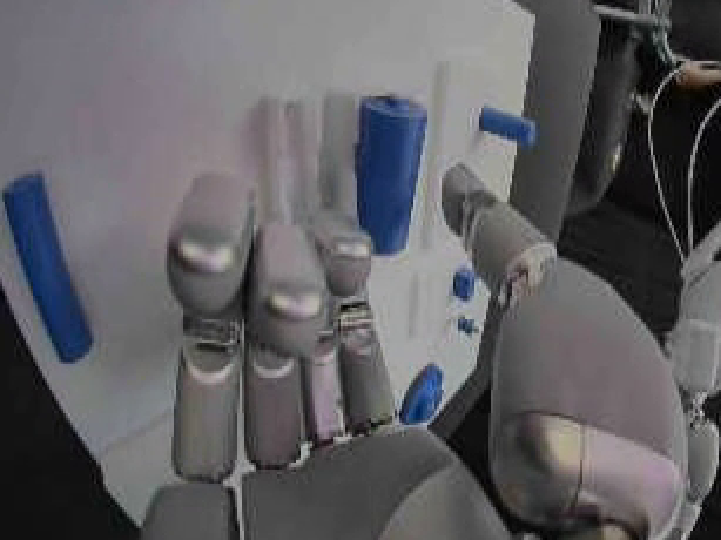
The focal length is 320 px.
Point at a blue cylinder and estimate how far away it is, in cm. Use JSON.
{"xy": [388, 167], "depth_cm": 13.5}
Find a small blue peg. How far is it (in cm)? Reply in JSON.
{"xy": [503, 123], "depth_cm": 21.1}
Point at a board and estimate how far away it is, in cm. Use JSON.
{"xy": [200, 15], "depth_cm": 8.3}
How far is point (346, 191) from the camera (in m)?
0.156
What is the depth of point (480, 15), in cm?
19.2
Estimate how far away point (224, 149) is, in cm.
10.6
